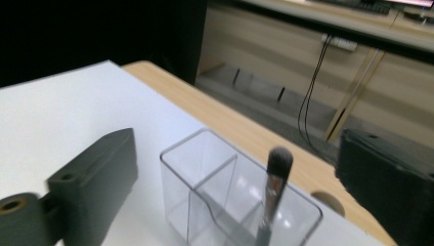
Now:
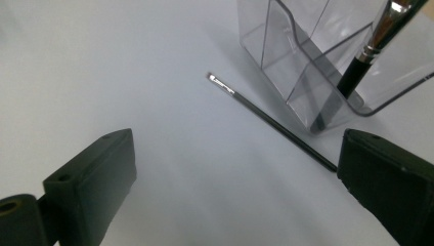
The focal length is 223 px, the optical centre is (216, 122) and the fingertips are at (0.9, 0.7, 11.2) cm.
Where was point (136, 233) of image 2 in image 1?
out of view
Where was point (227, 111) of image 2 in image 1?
out of view
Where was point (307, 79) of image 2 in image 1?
out of view
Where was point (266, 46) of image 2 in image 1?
[190, 222]
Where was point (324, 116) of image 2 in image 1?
out of view
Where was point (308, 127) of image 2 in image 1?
out of view
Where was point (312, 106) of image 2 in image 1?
out of view
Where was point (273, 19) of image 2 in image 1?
[193, 199]
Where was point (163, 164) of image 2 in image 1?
out of view
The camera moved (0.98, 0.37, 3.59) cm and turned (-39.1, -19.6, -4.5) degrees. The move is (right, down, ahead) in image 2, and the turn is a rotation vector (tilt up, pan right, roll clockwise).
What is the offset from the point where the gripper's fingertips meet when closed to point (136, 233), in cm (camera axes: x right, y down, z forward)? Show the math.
Same point in image 1: out of view, so can't triangulate
Depth by eye ≈ 20.4 cm
Right of the camera = (x - centre x) * depth / focal length = (136 - 216) * 20.4 / 223 = -7.3 cm
Down from the camera = (y - centre y) * depth / focal length = (233 - 122) * 20.4 / 223 = 10.2 cm
From the fingertips = (right, down, depth) - fingertips = (-7.3, 10.2, 20.4) - (0.9, 0.7, 11.2) = (-8.2, 9.5, 9.2) cm
Would the fingertips close on that exact spot? no
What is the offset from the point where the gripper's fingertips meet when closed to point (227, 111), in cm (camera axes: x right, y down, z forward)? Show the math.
Same point in image 1: out of view, so can't triangulate
Depth by eye ≈ 21.6 cm
Right of the camera = (x - centre x) * depth / focal length = (227 - 216) * 21.6 / 223 = 1.1 cm
Down from the camera = (y - centre y) * depth / focal length = (111 - 122) * 21.6 / 223 = -1.1 cm
From the fingertips = (right, down, depth) - fingertips = (1.1, -1.1, 21.6) - (0.9, 0.7, 11.2) = (0.2, -1.8, 10.4) cm
Would the fingertips close on that exact spot? no
